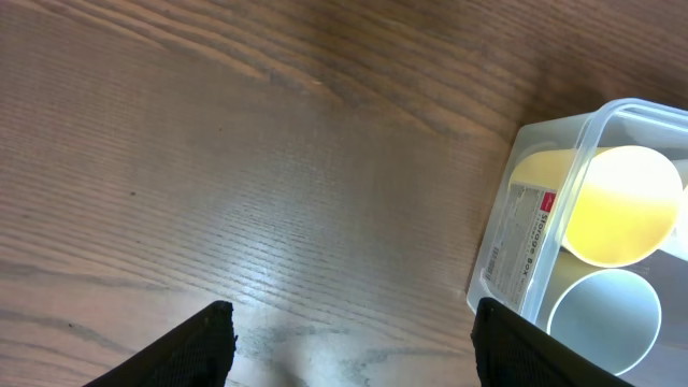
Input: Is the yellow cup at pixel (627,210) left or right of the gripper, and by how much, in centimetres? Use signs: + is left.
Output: -18
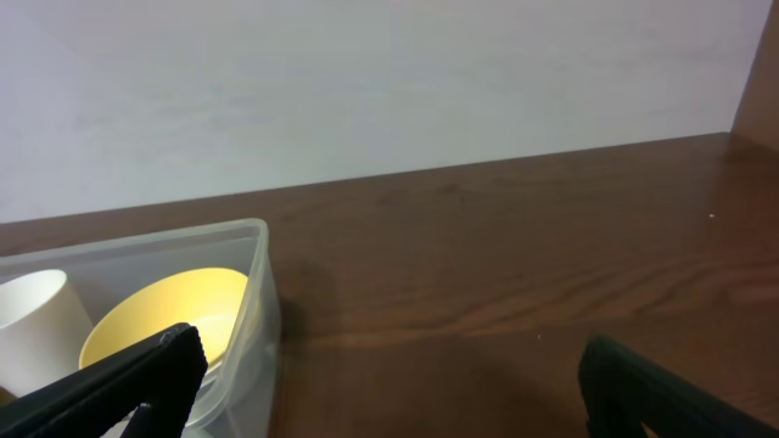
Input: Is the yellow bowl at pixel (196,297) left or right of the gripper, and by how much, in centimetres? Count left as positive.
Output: +16
